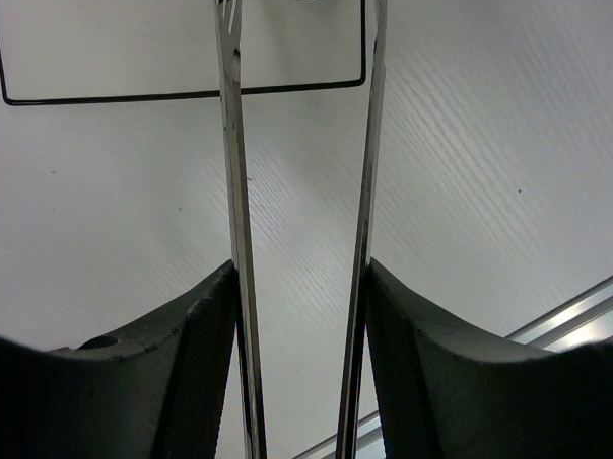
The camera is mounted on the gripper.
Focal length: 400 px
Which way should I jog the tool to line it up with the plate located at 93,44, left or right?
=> Left, judging by the image.
